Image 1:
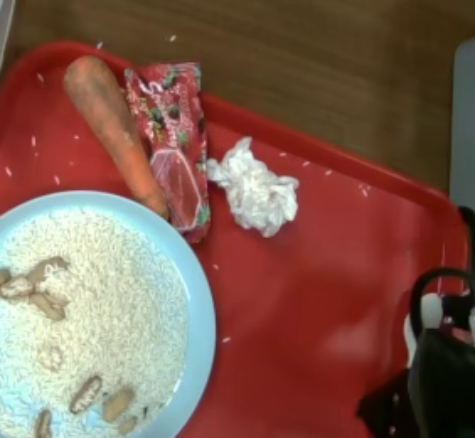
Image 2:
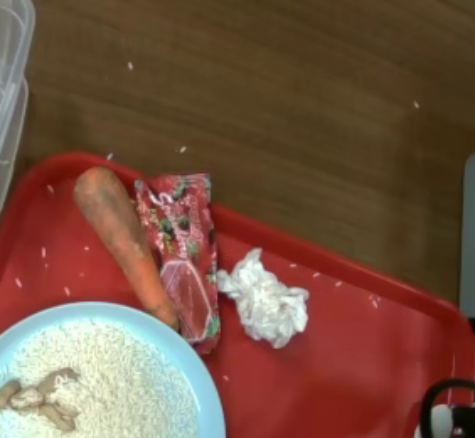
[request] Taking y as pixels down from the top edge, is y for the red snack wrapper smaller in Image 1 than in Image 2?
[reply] Yes
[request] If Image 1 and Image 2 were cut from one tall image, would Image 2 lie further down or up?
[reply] Up
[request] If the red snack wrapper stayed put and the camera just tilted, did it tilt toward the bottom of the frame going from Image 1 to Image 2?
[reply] No
